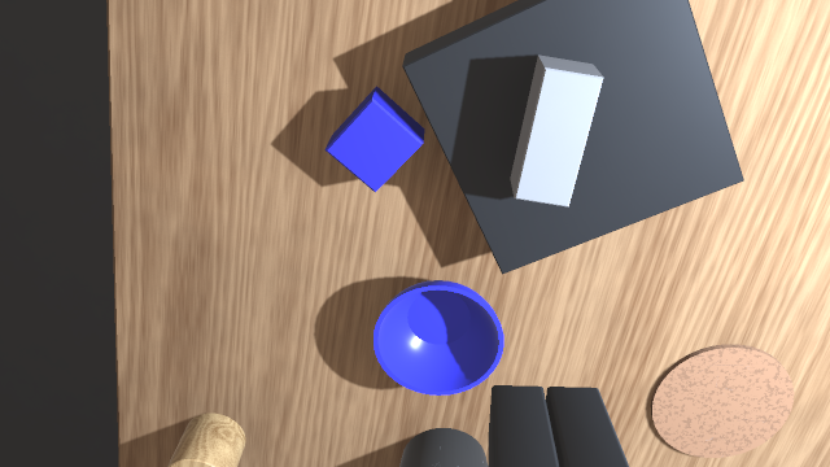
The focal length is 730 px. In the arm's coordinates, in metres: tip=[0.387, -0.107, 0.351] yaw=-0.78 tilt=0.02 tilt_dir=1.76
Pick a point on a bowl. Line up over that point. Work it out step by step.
Bowl: at (438, 337)
Spot straight below the gripper: (483, 79)
Gap right in the picture ≈ -0.019 m
Gap up in the picture ≈ -0.178 m
Picture right, in the arm's axes = (cos(yaw), sin(yaw)) = (cos(-0.78), sin(-0.78)) = (0.711, -0.703)
Picture up, in the arm's axes = (-sin(yaw), cos(yaw)) = (0.703, 0.711)
Move = gap right * picture right + gap up * picture up = -0.019 * (0.711, -0.703) + (-0.178) * (0.703, 0.711) = (-0.139, -0.113) m
Target = tip + move = (0.387, -0.107) + (-0.139, -0.113) = (0.248, -0.220) m
Distance to move = sqrt((-0.139)^2 + (-0.113)^2) = 0.179 m
Lined up before the move (within 0.02 m)? 0.179 >= 0.02, so no
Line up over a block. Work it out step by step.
Block: at (555, 130)
Spot straight below the gripper: (483, 79)
Gap right in the picture ≈ 0.035 m
Gap up in the picture ≈ -0.016 m
Picture right, in the arm's axes = (cos(yaw), sin(yaw)) = (cos(-0.78), sin(-0.78)) = (0.711, -0.703)
Picture up, in the arm's axes = (-sin(yaw), cos(yaw)) = (0.703, 0.711)
Move = gap right * picture right + gap up * picture up = 0.035 * (0.711, -0.703) + (-0.016) * (0.703, 0.711) = (0.014, -0.036) m
Target = tip + move = (0.387, -0.107) + (0.014, -0.036) = (0.401, -0.143) m
Distance to move = sqrt(0.014^2 + (-0.036)^2) = 0.039 m
Lined up before the move (within 0.02 m)? 0.039 >= 0.02, so no
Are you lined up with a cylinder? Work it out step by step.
Cylinder: at (209, 443)
Spot straight below the gripper: (483, 79)
Gap right in the picture ≈ -0.172 m
Gap up in the picture ≈ -0.251 m
Picture right, in the arm's axes = (cos(yaw), sin(yaw)) = (cos(-0.78), sin(-0.78)) = (0.711, -0.703)
Picture up, in the arm's axes = (-sin(yaw), cos(yaw)) = (0.703, 0.711)
Move = gap right * picture right + gap up * picture up = -0.172 * (0.711, -0.703) + (-0.251) * (0.703, 0.711) = (-0.299, -0.058) m
Target = tip + move = (0.387, -0.107) + (-0.299, -0.058) = (0.088, -0.165) m
Distance to move = sqrt((-0.299)^2 + (-0.058)^2) = 0.305 m
Lined up (within 0.02 m)? 0.305 >= 0.02, so no
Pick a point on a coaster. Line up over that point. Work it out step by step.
Coaster: at (721, 401)
Spot straight below the gripper: (483, 79)
Gap right in the picture ≈ 0.172 m
Gap up in the picture ≈ -0.222 m
Picture right, in the arm's axes = (cos(yaw), sin(yaw)) = (cos(-0.78), sin(-0.78)) = (0.711, -0.703)
Picture up, in the arm's axes = (-sin(yaw), cos(yaw)) = (0.703, 0.711)
Move = gap right * picture right + gap up * picture up = 0.172 * (0.711, -0.703) + (-0.222) * (0.703, 0.711) = (-0.034, -0.279) m
Target = tip + move = (0.387, -0.107) + (-0.034, -0.279) = (0.353, -0.386) m
Distance to move = sqrt((-0.034)^2 + (-0.279)^2) = 0.281 m
Lined up before the move (within 0.02 m)? 0.281 >= 0.02, so no
